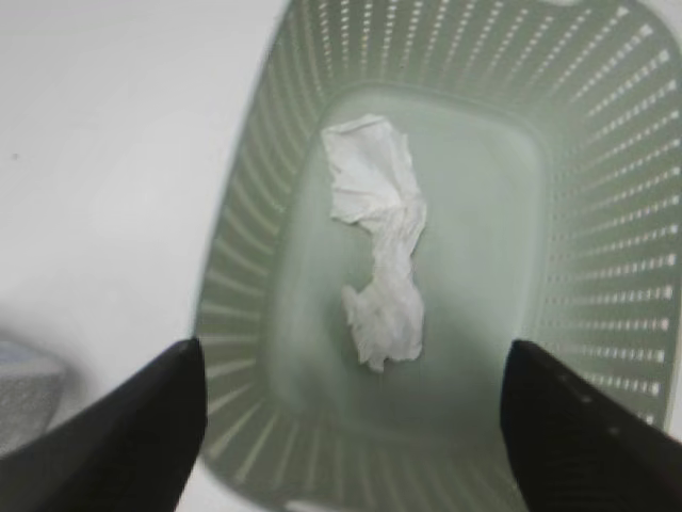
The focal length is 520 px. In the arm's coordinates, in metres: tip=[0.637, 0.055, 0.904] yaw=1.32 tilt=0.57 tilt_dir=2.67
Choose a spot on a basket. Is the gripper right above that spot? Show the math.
Basket: at (536, 109)
Going straight down, the gripper lands at: (307, 355)
Gap right in the picture ≈ 0.111 m
Gap up in the picture ≈ 0.121 m
Picture right, in the arm's axes = (cos(yaw), sin(yaw)) = (cos(1.32), sin(1.32)) = (0.248, 0.969)
Picture up, in the arm's axes = (-sin(yaw), cos(yaw)) = (-0.969, 0.248)
Move = gap right · picture right + gap up · picture up = 0.111 · (0.248, 0.969) + 0.121 · (-0.969, 0.248) = (-0.090, 0.138) m
Goal = tip + move = (0.637, 0.055) + (-0.090, 0.138) = (0.547, 0.193) m
Length of the move = √((-0.090)² + 0.138²) = 0.165 m
Lined up (within 0.02 m)? 0.165 ≥ 0.02, so no
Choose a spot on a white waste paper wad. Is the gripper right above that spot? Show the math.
White waste paper wad: at (375, 189)
Going straight down, the gripper lands at: (307, 355)
Gap right in the picture ≈ 0.032 m
Gap up in the picture ≈ 0.080 m
Picture right, in the arm's axes = (cos(yaw), sin(yaw)) = (cos(1.32), sin(1.32)) = (0.248, 0.969)
Picture up, in the arm's axes = (-sin(yaw), cos(yaw)) = (-0.969, 0.248)
Move = gap right · picture right + gap up · picture up = 0.032 · (0.248, 0.969) + 0.080 · (-0.969, 0.248) = (-0.070, 0.051) m
Goal = tip + move = (0.637, 0.055) + (-0.070, 0.051) = (0.567, 0.106) m
Length of the move = √((-0.070)² + 0.051²) = 0.087 m
Lined up (within 0.02 m)? 0.087 ≥ 0.02, so no
